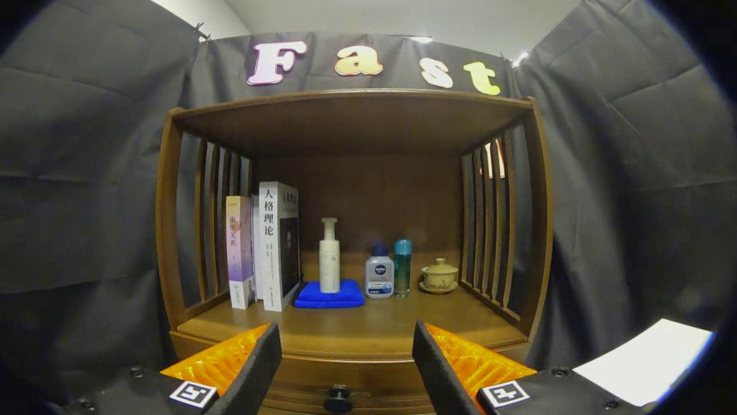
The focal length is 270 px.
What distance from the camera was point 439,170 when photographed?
0.662 metres

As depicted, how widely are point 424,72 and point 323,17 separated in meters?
1.224

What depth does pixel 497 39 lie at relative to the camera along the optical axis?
5.033ft

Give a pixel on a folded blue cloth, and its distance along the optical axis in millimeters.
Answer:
[318, 299], 480 millimeters

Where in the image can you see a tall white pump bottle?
(329, 258)

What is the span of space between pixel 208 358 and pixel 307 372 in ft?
0.861

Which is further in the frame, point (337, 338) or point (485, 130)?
point (485, 130)

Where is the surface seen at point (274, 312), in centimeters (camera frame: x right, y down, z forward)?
(-16.8, 21.5, 43.4)

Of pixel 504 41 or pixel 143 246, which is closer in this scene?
pixel 143 246

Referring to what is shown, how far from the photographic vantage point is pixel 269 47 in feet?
3.648

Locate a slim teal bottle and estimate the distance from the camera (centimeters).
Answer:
[403,268], 55.4 centimeters

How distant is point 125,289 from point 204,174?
0.634 m

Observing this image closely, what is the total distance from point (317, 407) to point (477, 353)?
32.1cm

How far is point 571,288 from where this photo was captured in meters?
0.775

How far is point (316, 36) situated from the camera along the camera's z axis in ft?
3.883

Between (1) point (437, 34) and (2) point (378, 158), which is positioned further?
(1) point (437, 34)

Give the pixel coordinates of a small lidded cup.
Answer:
(439, 275)

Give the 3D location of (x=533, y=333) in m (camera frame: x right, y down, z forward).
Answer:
(0.241, 0.200, 0.297)

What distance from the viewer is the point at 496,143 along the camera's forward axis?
0.471 m

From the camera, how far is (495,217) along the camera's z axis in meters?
0.465

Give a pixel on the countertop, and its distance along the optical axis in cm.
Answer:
(363, 330), 38.2 cm

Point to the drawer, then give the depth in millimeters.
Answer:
(346, 377), 286 millimeters

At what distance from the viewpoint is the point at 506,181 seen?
0.424 m
